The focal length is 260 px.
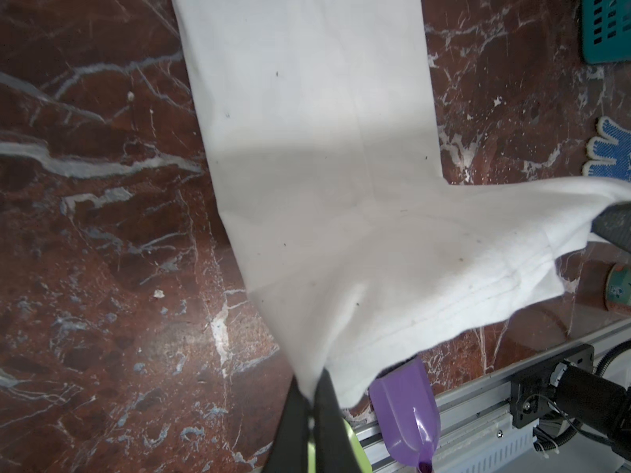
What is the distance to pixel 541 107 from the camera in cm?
33.9

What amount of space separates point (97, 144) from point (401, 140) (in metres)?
0.236

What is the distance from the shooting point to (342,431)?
6.7 cm

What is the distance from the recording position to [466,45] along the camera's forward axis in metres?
0.277

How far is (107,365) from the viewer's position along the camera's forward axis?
0.560 feet

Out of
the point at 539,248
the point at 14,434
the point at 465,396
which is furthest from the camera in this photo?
the point at 465,396

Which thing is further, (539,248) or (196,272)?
(196,272)

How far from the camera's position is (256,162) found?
0.199 m

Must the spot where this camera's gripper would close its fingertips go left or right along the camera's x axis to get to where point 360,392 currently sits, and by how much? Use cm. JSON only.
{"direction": "right", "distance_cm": 1.9}

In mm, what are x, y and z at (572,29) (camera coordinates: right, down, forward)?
(336, -254, 352)

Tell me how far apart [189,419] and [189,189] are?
15.7cm

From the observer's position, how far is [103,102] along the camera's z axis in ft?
0.518

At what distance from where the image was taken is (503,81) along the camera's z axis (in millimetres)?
305

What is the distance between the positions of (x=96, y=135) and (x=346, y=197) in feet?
0.576

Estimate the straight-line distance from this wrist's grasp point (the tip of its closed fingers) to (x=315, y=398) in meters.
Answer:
0.017

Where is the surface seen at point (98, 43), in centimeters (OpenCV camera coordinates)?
(-12.9, -10.7, 15.5)

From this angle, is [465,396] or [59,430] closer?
[59,430]

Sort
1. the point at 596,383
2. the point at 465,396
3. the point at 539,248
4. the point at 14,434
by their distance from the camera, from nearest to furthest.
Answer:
the point at 539,248 → the point at 14,434 → the point at 465,396 → the point at 596,383

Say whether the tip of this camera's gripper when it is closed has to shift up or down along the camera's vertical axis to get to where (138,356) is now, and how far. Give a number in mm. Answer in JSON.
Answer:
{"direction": "down", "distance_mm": 25}

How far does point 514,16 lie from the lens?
303 millimetres

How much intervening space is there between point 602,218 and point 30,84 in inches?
13.22

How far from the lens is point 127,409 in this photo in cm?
17.8

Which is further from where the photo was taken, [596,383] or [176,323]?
[596,383]

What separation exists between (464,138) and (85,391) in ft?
1.250

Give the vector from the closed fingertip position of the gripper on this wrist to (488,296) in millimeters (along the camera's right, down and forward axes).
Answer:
(77, -26, 22)

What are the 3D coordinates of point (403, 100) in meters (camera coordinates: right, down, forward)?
(0.082, -0.119, 0.249)

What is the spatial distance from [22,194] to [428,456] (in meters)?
0.373
